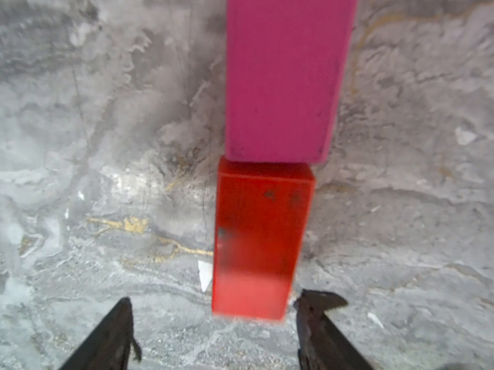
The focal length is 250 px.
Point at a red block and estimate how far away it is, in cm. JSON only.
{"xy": [261, 235], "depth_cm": 8.1}
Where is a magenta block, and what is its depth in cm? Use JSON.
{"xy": [286, 54], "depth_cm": 5.8}
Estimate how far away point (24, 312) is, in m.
0.132
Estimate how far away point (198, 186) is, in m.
0.092
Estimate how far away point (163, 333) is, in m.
0.132
